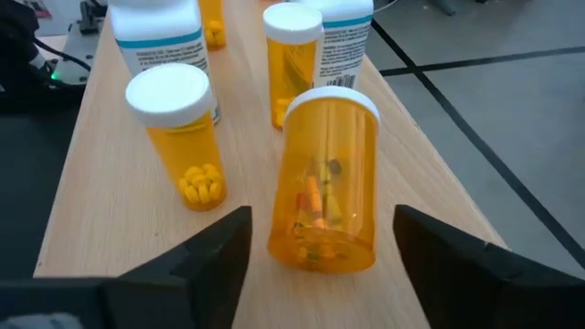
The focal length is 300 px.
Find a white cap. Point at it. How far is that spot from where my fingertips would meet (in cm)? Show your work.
Where the fingertips would meet: at (322, 215), depth ~ 10.9 cm
White cap: at (169, 96), depth ~ 9.3 cm
Ahead = object depth - fingertip depth = 9.3 - 10.9 = -1.6 cm
Right of the fingertips ~ -5.0 cm
Down from the fingertips ~ -4.0 cm
Straight-line distance = sqrt(ahead**2 + right**2 + down**2) = sqrt((-1.6)**2 + (-5.0)**2 + (-4.0)**2) = 6.6 cm
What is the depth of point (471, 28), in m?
2.330
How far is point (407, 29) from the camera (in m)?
2.283
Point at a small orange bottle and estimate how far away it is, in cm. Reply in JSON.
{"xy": [324, 223], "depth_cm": 8.8}
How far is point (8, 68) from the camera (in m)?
0.353
